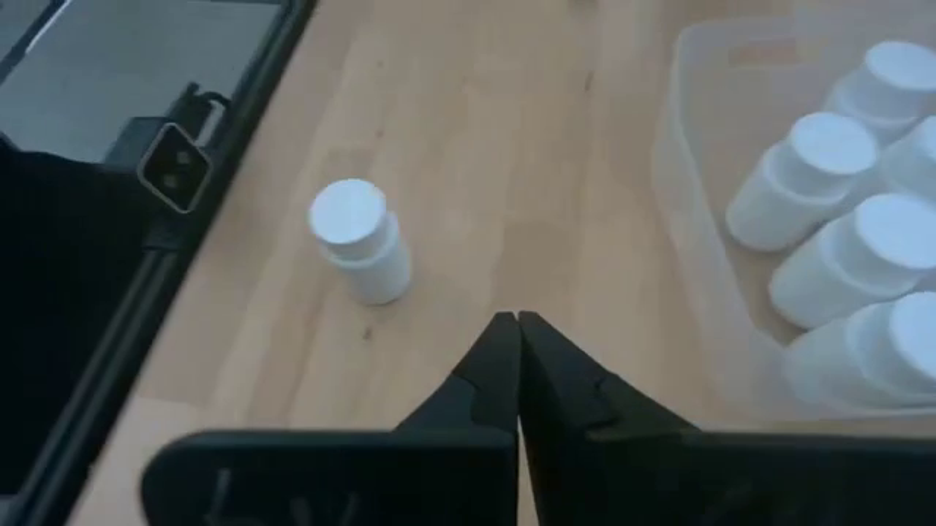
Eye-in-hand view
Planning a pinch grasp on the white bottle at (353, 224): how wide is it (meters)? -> 0.037m.
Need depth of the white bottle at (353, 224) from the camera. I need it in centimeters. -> 21.2cm.
